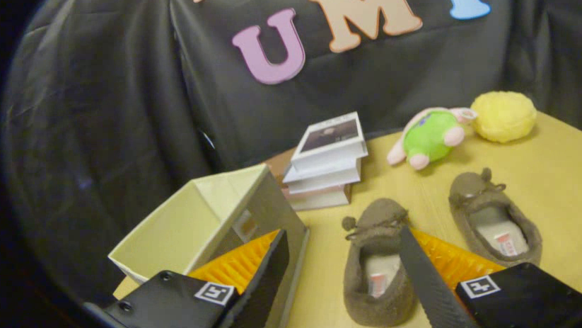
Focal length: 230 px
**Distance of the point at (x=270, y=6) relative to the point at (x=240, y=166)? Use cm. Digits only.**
85.7

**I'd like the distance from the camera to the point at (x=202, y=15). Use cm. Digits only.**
83.8

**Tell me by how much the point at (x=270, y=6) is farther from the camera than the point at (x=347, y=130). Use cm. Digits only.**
19.4

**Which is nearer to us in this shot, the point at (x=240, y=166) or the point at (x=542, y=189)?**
point at (x=542, y=189)

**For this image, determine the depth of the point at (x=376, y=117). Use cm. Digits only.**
82.2

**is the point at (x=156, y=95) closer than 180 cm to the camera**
yes

